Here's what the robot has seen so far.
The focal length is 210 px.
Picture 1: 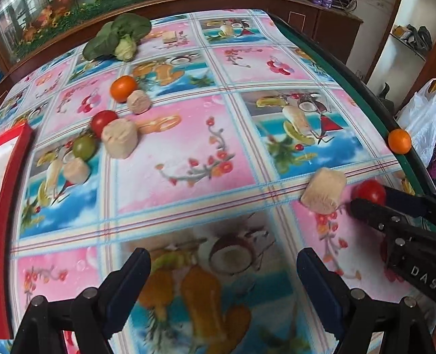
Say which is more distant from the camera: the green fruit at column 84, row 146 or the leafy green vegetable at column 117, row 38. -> the leafy green vegetable
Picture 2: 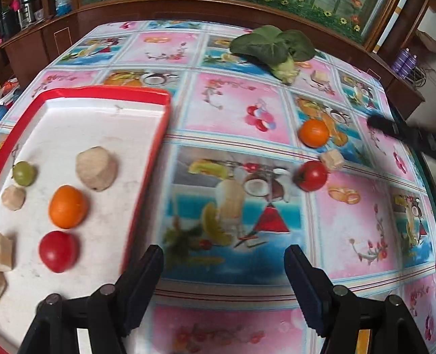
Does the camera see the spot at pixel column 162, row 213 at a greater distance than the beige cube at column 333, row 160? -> no
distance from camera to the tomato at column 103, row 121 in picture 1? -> 182 mm
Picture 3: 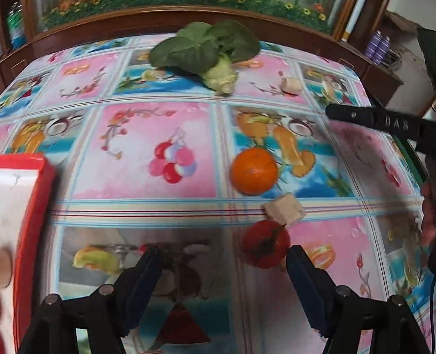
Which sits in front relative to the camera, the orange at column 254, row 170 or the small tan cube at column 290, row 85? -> the orange
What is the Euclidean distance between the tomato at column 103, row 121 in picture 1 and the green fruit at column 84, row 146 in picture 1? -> 32 mm
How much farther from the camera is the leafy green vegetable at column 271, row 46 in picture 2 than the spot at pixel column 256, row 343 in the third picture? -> 177 mm
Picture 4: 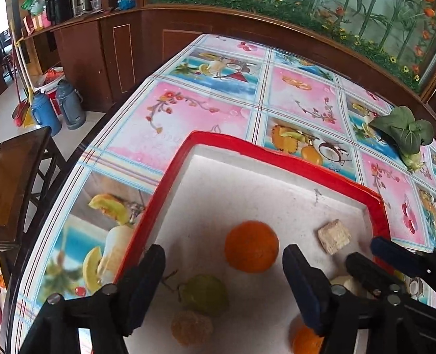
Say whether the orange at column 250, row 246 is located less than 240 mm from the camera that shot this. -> yes
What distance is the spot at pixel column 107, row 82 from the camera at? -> 1075 mm
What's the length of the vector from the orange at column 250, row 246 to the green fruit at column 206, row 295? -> 40 mm
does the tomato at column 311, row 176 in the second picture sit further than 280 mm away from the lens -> no
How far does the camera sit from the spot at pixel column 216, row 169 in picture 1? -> 180 mm
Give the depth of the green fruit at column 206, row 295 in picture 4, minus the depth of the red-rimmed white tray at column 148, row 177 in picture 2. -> -42 mm
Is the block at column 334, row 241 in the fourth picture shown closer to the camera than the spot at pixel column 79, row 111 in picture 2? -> yes
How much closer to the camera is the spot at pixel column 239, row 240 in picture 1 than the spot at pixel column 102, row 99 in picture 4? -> 1036 mm
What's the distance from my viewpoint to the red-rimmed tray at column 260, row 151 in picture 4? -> 169 mm
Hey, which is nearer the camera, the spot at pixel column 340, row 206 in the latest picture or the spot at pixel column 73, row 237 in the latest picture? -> the spot at pixel column 73, row 237 in the latest picture
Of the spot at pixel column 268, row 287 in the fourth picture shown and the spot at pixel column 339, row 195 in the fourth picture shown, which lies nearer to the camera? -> the spot at pixel column 268, row 287 in the fourth picture shown
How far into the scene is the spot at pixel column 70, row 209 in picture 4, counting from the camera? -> 134 mm
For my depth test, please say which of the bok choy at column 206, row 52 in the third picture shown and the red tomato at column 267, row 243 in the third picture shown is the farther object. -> the bok choy
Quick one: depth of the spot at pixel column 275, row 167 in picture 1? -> 181 mm
